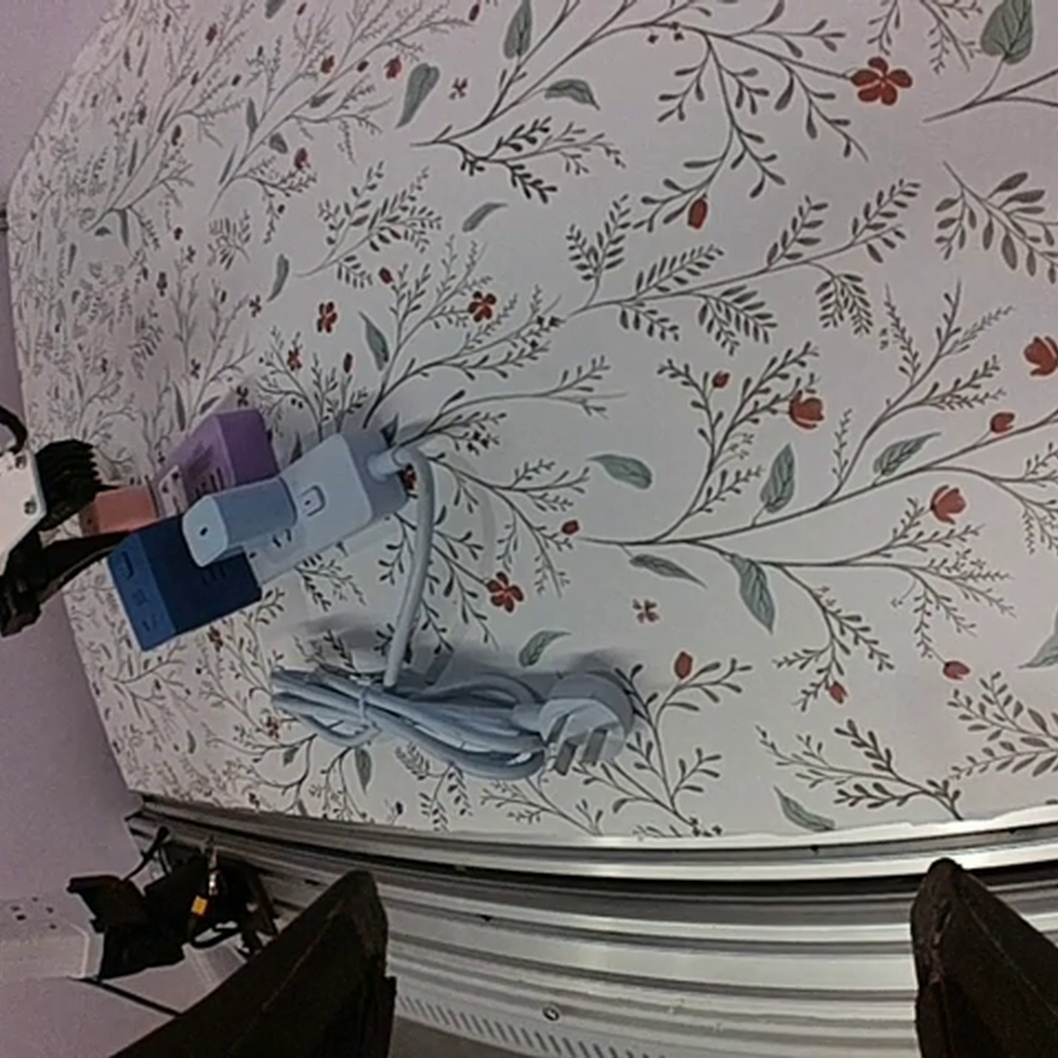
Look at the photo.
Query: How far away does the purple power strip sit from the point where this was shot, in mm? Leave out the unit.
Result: 363
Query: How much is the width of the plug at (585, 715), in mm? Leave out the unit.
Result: 38
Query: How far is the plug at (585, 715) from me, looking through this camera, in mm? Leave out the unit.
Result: 289
